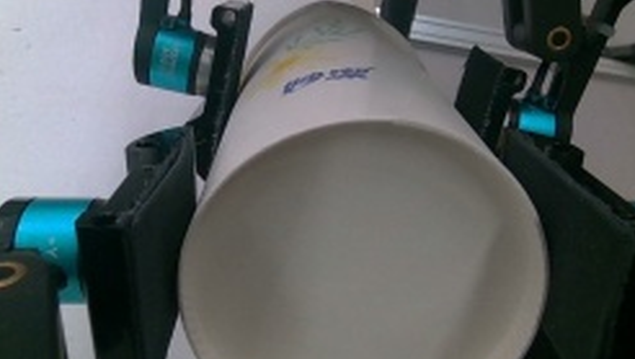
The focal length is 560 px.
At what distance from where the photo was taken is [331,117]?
2.86 inches

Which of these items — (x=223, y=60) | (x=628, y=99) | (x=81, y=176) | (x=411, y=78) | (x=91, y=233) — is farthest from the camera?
(x=628, y=99)

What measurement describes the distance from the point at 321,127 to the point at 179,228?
0.106 ft

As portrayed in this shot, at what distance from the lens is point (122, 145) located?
24.0cm

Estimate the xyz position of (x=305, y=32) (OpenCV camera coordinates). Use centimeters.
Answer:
(-0.3, -3.3, 12.3)

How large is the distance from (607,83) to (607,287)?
51.57 inches

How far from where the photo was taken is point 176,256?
3.44 inches

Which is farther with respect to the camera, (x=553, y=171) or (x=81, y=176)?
(x=81, y=176)

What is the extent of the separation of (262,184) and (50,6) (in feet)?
0.84

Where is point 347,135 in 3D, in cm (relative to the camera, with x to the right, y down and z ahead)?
(0.4, -0.6, 7.2)

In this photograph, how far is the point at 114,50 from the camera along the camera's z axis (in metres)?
0.27

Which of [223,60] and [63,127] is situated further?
[63,127]

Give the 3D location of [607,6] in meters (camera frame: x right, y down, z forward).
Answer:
(0.065, -0.039, 0.126)

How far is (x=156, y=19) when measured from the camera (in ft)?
0.41

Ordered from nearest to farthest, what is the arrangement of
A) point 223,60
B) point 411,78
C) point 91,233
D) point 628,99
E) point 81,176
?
point 91,233, point 411,78, point 223,60, point 81,176, point 628,99

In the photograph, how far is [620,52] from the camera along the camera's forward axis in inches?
49.30

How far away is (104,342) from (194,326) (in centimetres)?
1.3

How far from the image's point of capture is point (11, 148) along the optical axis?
0.758 feet

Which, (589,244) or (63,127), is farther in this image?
(63,127)

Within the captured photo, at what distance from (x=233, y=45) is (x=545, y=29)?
0.228ft

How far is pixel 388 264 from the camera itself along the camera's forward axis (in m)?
0.08

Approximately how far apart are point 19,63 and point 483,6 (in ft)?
3.68

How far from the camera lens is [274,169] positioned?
0.07 metres
